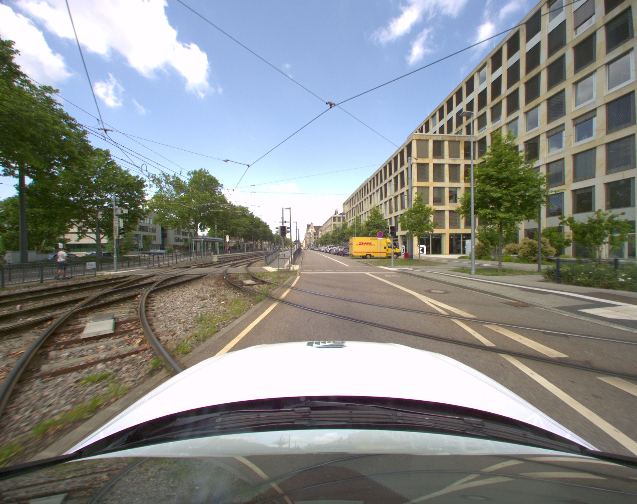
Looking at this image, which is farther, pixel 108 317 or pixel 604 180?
pixel 604 180

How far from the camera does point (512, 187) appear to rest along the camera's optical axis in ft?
43.7

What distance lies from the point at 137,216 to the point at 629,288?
1703 inches

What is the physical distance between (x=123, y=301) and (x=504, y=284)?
1259 cm

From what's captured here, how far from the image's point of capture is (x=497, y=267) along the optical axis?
14883mm

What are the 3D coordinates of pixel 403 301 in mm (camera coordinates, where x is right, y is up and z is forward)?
(2101, -1291, 6181)

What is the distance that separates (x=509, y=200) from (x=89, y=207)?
1601 inches

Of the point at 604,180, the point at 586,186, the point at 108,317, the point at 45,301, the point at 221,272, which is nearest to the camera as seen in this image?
the point at 108,317

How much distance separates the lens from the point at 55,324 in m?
5.38

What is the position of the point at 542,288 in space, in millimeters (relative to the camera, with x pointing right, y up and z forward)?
(6478, -1102, 7051)

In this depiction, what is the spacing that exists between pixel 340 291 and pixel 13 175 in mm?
20380

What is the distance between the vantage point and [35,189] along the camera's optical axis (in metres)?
24.1

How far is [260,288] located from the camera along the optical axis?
845 cm

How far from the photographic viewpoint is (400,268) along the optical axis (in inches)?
568

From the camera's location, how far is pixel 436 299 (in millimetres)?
6267

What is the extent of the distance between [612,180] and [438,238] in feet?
79.0

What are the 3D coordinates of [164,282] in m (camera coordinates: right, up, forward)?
(-7.85, -1.56, 11.77)

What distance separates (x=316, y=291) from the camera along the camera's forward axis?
7.53 m

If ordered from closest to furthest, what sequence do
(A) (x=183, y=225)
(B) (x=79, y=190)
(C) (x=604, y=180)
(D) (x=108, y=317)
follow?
(D) (x=108, y=317) → (C) (x=604, y=180) → (B) (x=79, y=190) → (A) (x=183, y=225)

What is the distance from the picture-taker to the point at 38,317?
238 inches

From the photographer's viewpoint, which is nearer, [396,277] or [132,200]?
[396,277]

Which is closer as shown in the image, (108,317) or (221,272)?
(108,317)

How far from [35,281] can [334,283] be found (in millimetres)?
14444
